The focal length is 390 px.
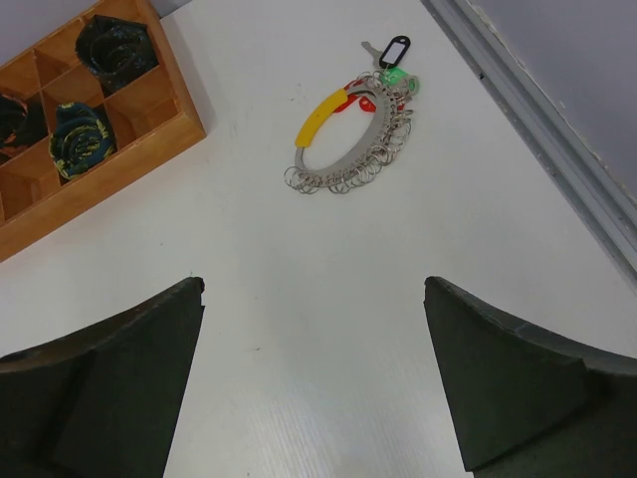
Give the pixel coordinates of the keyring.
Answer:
[348, 139]

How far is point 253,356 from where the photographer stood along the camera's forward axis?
1.233ft

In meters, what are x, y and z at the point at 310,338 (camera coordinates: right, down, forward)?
(-0.008, 0.092, 0.366)

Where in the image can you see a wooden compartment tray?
(150, 149)

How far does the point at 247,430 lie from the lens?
0.357 metres

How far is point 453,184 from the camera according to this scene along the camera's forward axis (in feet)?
1.220

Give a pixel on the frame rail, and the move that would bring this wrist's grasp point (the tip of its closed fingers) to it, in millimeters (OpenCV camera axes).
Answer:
[537, 119], offset (214, -133, 223)

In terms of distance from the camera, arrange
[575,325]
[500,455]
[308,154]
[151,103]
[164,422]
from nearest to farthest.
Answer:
[500,455], [164,422], [575,325], [308,154], [151,103]

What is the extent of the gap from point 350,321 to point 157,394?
26.7 cm

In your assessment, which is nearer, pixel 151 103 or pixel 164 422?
pixel 164 422

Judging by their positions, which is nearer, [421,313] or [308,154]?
[421,313]

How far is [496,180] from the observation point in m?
0.362

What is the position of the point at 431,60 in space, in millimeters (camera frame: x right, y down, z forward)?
(122, -194, 417)

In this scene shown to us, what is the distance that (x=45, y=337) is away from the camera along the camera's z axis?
447mm

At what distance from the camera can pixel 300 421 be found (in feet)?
1.139

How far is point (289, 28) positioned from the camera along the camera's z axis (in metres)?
0.482

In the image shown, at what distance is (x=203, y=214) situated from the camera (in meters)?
0.437

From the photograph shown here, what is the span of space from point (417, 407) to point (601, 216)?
0.228 meters

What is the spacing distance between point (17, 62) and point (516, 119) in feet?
2.127

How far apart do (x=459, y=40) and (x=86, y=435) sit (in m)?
0.471
